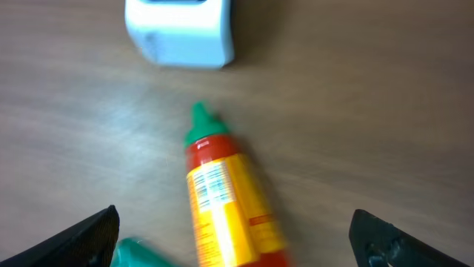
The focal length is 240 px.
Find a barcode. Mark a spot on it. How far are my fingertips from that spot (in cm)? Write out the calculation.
Where the fingertips would meet: at (234, 221), depth ≈ 9.5 cm
Barcode: at (211, 176), depth ≈ 18.4 cm
Forward = object depth − fingertip depth = 18.4 − 9.5 = 8.9 cm
Right of the fingertips ≈ -1.8 cm
Down from the fingertips ≈ -0.1 cm
Total distance = √(forward² + right² + down²) = √(8.9² + (-1.8)² + (-0.1)²) = 9.1 cm
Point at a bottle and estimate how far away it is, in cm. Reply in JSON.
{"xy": [239, 239], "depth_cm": 16.7}
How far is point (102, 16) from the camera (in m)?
0.296
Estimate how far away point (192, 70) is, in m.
0.254
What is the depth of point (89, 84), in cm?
27.3
